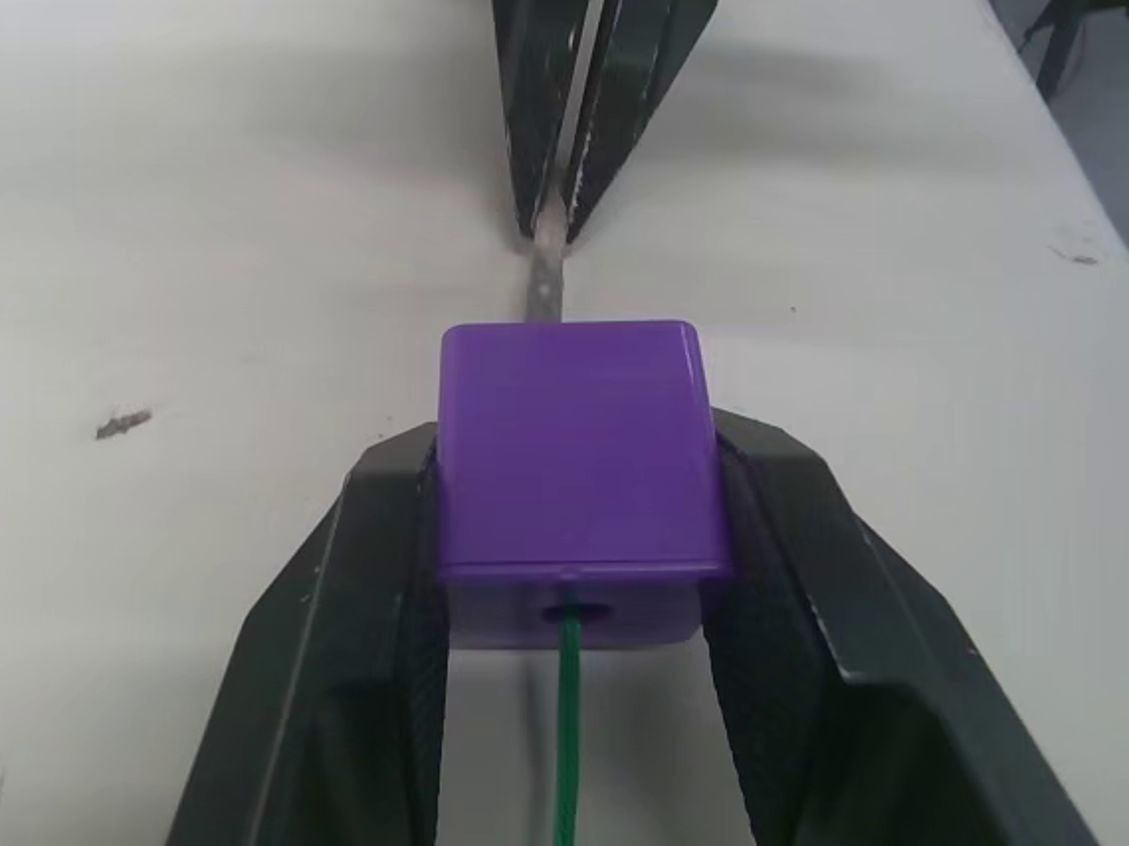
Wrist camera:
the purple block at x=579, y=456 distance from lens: 8 centimeters.
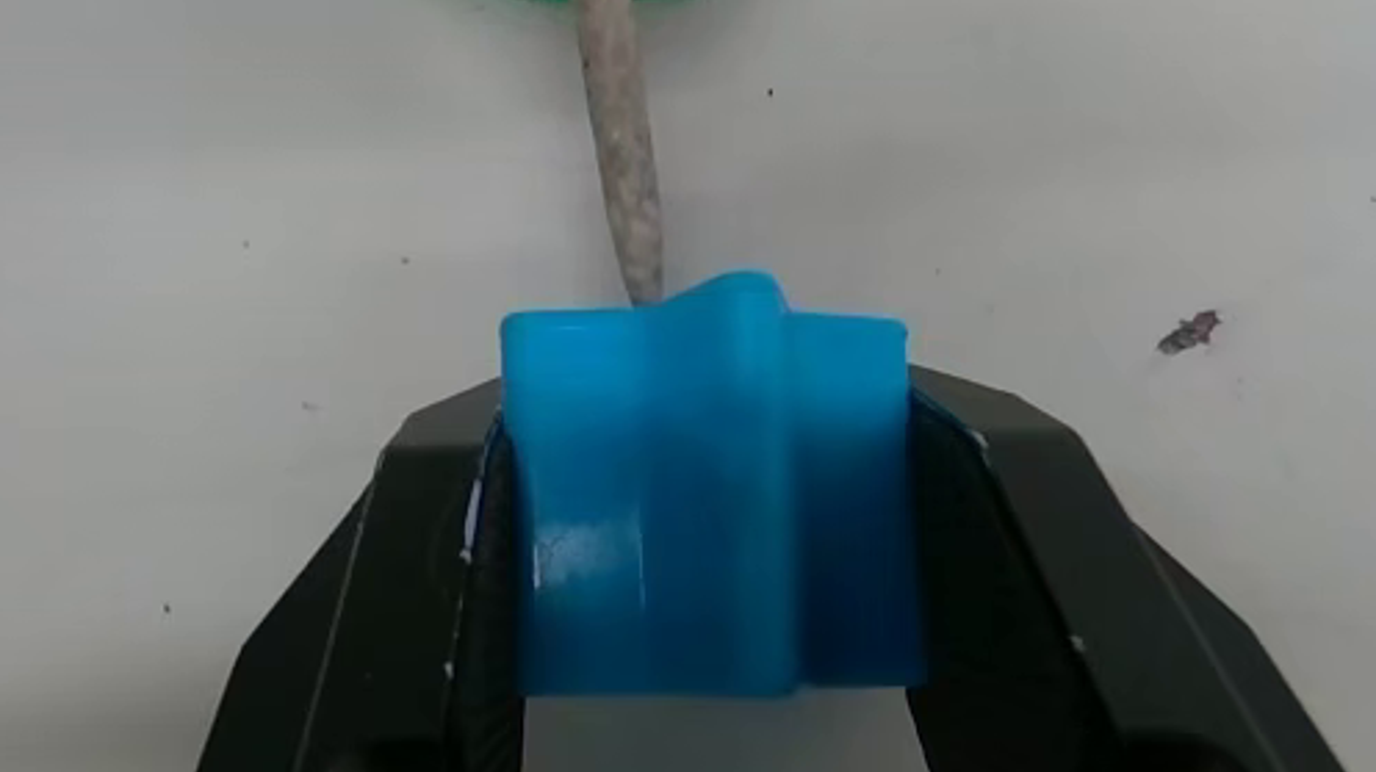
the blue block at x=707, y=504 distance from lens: 8 centimeters.
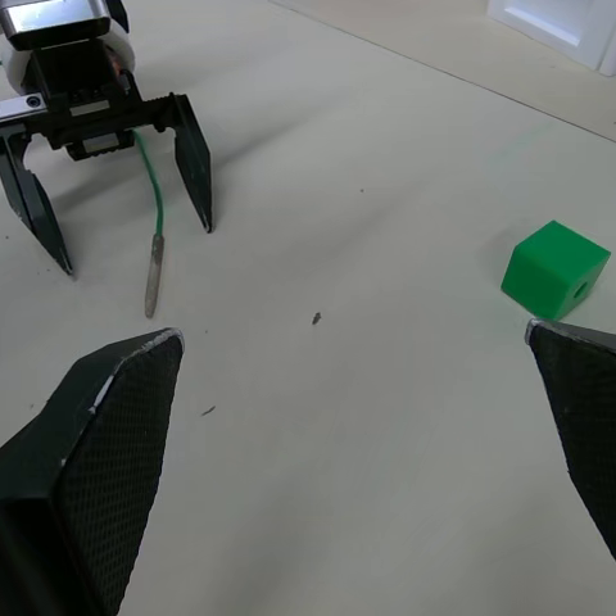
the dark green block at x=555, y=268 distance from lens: 22 centimeters.
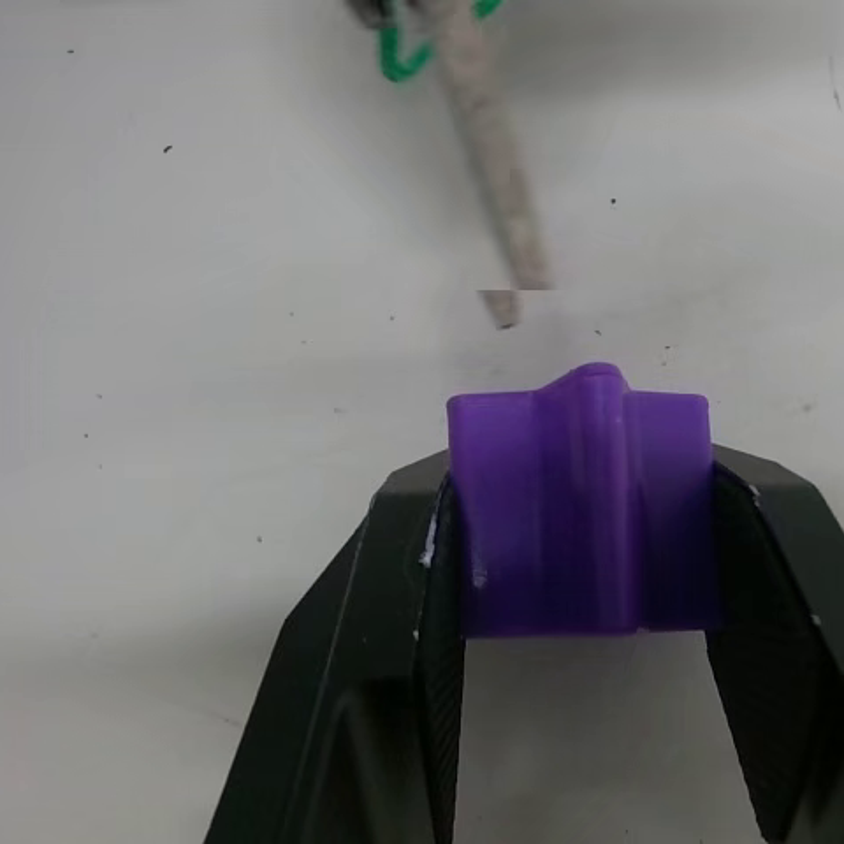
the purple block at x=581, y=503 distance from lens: 8 centimeters.
